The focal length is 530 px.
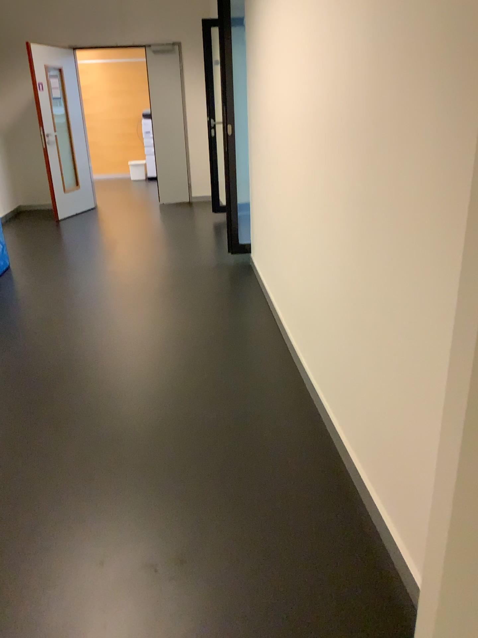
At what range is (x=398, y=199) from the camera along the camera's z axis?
1.35 m

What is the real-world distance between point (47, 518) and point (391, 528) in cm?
111

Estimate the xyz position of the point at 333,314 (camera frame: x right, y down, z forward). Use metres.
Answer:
(0.37, 0.01, 2.04)

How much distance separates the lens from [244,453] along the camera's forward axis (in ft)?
6.78

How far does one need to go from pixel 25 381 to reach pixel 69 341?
0.46 meters

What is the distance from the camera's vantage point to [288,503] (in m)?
1.79

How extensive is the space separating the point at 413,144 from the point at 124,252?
4.02 meters

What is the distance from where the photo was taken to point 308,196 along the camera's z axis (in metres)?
2.31

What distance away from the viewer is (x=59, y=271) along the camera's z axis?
443 centimetres

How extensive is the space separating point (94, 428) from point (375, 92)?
169 cm

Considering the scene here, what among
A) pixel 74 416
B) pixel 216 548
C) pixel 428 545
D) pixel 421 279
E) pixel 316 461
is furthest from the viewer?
pixel 74 416

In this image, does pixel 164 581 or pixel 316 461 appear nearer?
pixel 164 581

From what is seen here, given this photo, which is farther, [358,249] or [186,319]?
[186,319]

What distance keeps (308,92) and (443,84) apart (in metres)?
1.18

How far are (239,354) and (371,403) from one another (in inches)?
50.7

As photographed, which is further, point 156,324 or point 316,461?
point 156,324

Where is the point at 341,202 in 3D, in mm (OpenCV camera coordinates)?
(362, -387, 1858)

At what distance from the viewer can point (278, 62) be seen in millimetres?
2701

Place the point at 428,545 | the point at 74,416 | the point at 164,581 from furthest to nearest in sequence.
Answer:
the point at 74,416 → the point at 164,581 → the point at 428,545

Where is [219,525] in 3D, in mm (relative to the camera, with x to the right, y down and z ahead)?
(-61, 692, 1712)

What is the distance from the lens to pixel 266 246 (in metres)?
3.48

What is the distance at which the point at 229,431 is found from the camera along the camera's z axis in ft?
7.27

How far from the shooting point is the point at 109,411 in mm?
2389
